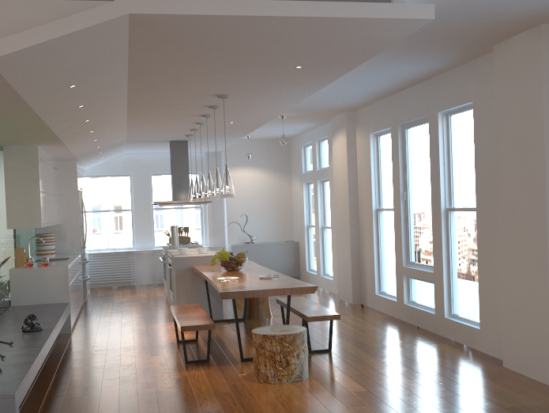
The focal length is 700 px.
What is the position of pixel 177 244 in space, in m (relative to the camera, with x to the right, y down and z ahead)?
(-1.50, 0.59, 10.79)

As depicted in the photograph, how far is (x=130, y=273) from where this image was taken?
13.5 m

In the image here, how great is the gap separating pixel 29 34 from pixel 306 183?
9.28 metres

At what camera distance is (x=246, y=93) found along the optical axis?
678 centimetres

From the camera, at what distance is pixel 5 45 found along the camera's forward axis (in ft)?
12.2

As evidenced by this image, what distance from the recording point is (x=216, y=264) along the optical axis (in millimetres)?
9040

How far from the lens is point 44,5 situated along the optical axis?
3.90 meters

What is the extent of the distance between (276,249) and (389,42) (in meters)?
8.64

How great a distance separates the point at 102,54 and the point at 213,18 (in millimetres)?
939

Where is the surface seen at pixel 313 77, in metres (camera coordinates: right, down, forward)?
(0.33, -1.10, 6.06)

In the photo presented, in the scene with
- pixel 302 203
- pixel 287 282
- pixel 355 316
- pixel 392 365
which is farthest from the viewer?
pixel 302 203

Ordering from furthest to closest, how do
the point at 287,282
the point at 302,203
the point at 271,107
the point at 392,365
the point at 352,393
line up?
the point at 302,203 > the point at 271,107 > the point at 287,282 > the point at 392,365 > the point at 352,393

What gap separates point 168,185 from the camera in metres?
13.9

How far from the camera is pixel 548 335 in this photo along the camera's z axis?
5.25 meters

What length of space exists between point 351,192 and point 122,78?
191 inches

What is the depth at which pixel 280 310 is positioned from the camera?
9.56 metres

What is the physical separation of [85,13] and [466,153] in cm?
430

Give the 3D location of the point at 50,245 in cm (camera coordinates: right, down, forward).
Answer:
(-321, 56, 1006)

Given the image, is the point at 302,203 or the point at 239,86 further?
the point at 302,203

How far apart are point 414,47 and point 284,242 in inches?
304

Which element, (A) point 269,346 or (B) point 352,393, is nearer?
(B) point 352,393

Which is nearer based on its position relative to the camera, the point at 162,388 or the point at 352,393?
the point at 352,393

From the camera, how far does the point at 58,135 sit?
24.5 feet
